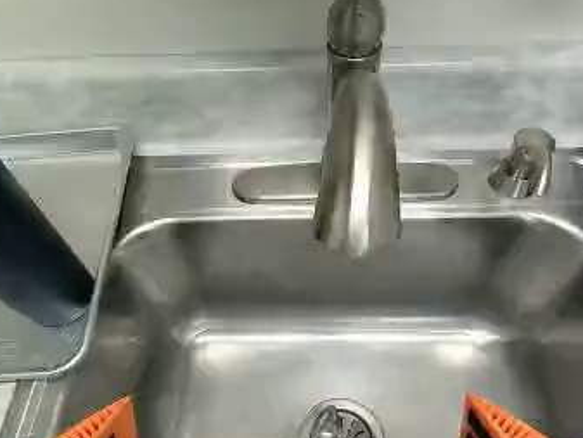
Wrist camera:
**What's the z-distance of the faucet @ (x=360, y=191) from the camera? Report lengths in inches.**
It's about 9.2 inches away.

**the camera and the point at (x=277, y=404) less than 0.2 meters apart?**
nope

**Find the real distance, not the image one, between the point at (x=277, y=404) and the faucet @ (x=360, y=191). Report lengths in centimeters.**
41.1 centimeters or so.

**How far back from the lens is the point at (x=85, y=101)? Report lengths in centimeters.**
It's about 52.7 centimeters away.

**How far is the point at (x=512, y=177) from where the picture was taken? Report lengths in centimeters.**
47.9 centimeters.

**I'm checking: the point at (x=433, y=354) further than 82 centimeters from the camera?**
nope

